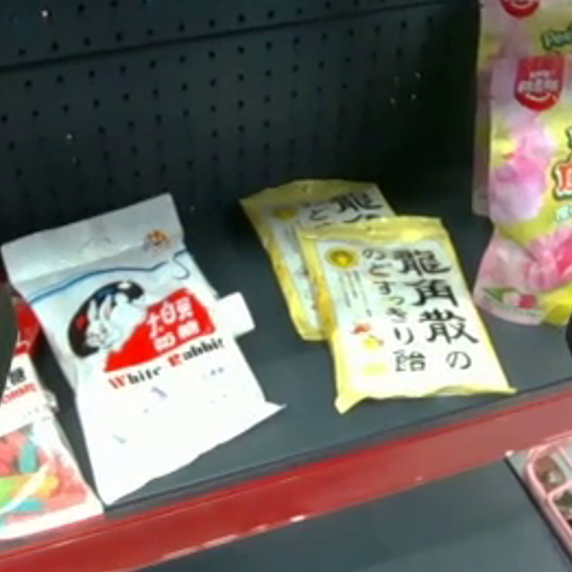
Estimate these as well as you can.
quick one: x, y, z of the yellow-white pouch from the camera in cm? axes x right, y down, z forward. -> (12.3, -1.3, 53.7)
